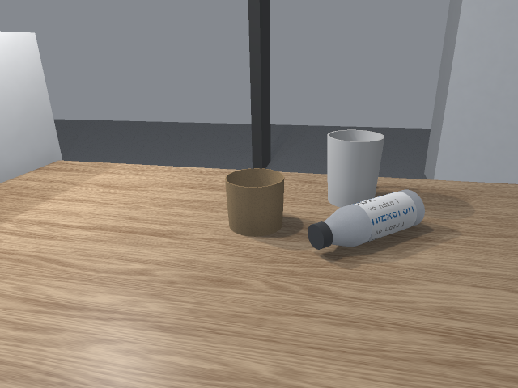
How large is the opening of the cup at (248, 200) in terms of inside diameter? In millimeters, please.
Approx. 76 mm.
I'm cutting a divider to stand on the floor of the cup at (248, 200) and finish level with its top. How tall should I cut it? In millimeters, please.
Approx. 60 mm.
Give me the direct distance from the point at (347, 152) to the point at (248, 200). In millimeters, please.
Approx. 166 mm.
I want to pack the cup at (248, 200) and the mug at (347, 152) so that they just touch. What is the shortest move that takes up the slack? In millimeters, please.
Approx. 92 mm.
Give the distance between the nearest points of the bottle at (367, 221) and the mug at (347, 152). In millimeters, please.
Approx. 43 mm.
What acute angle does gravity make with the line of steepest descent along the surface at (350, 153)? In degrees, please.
Approx. 3°.
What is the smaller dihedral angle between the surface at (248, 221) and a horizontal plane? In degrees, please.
Approx. 88°.
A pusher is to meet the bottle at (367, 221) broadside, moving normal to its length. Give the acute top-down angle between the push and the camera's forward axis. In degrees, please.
Approx. 30°.
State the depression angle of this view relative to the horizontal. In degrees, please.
Approx. 21°.
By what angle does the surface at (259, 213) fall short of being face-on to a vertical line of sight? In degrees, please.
Approx. 88°.
